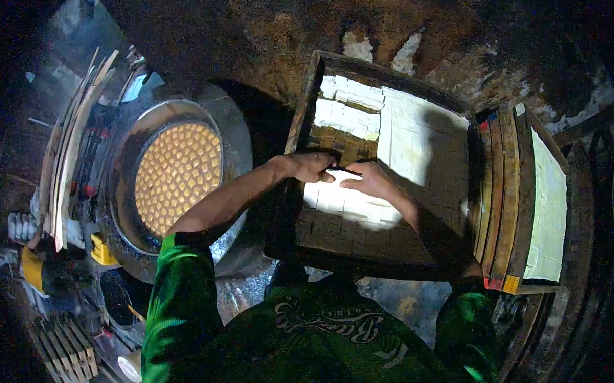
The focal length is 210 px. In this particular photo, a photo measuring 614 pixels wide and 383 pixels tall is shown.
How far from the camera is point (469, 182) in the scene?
0.559 m

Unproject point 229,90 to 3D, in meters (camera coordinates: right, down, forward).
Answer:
(-0.402, -0.524, 0.933)

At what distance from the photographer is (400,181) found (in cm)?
54.0

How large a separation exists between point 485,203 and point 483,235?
0.378 ft

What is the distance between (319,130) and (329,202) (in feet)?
0.658

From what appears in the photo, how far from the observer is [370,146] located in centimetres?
56.6

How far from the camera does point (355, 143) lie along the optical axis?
1.849ft

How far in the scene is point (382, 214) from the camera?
511 mm

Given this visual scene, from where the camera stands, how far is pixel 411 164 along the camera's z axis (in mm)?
538

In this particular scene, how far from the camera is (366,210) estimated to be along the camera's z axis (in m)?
0.514

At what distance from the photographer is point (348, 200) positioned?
513 millimetres

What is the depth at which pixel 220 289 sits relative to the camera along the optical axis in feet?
4.514

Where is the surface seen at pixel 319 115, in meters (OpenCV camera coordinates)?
(0.034, -0.208, 0.543)

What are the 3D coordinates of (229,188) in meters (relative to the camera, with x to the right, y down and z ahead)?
(-0.131, -0.006, 0.335)

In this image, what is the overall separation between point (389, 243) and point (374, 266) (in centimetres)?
7.2
